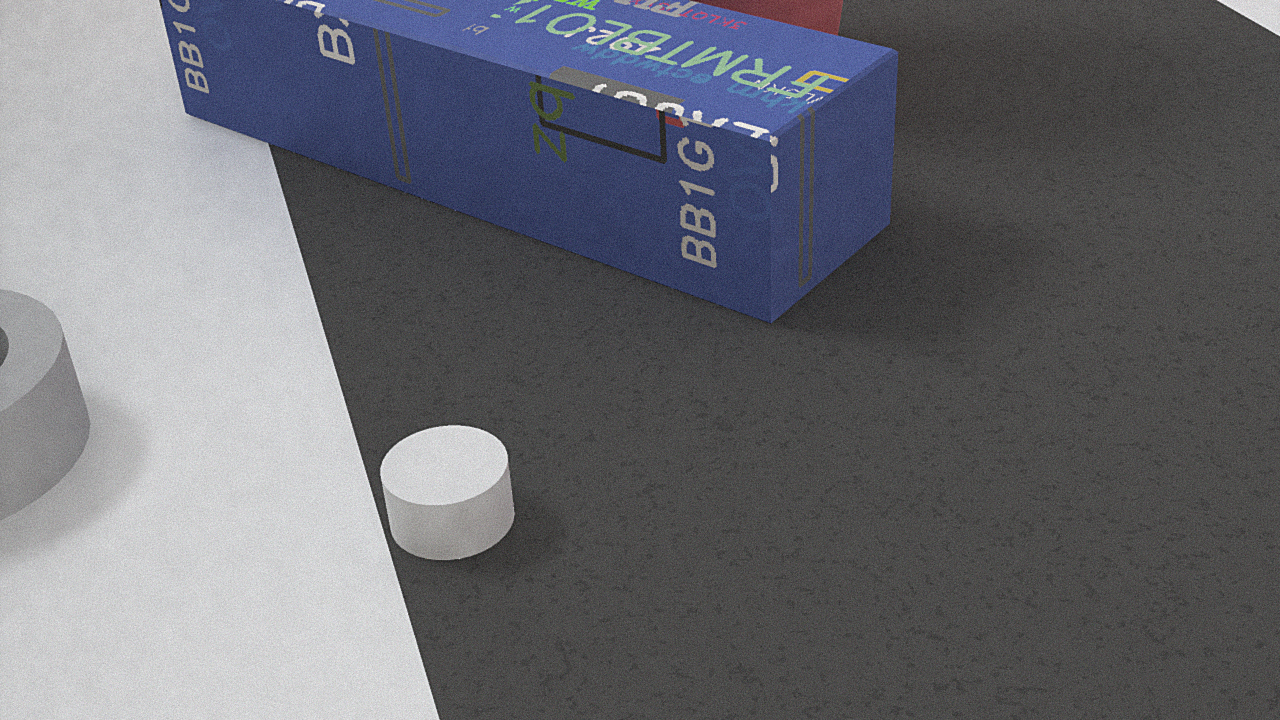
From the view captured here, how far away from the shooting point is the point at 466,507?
238 mm

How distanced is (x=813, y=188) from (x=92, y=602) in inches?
5.68

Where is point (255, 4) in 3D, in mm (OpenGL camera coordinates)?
(-85, 78, -342)

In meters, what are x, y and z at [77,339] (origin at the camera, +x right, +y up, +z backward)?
(-0.109, 0.004, -0.301)

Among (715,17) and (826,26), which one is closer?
(715,17)

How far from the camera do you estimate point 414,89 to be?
1.059 ft

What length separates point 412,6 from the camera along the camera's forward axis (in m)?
0.328

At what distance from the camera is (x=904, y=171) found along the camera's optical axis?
34.0 cm

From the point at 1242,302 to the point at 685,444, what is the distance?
112 millimetres

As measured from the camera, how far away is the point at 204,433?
27.4 centimetres

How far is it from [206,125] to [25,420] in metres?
0.140

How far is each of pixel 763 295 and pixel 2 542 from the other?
138mm

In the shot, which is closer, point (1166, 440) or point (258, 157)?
point (1166, 440)

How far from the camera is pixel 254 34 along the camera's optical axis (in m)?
0.348

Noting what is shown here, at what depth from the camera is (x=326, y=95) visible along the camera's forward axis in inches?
13.48

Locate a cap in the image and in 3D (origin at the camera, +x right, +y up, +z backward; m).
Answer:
[448,492], at (-0.029, -0.020, -0.239)

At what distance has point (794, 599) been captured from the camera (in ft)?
0.762

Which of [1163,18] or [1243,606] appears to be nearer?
[1243,606]
